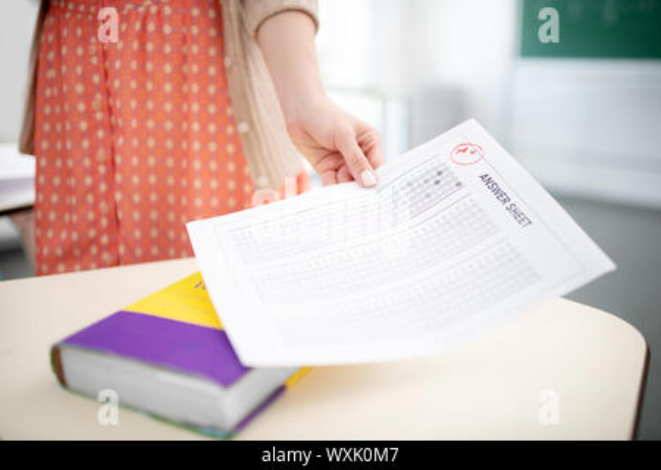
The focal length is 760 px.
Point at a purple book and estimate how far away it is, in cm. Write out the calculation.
Position in the image: (169, 362)
Opposite edges: (60, 341), (284, 388)
Size in pixels = sqrt((284 - 60)**2 + (388 - 341)**2) = 229 px
Physical size ~ 16.0 cm
Depth = focal length * physical size / size in pixels = 760 * 16.0 / 229 = 53.1 cm
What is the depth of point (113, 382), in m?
0.54
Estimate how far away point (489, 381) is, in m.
0.57
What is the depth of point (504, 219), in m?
0.61
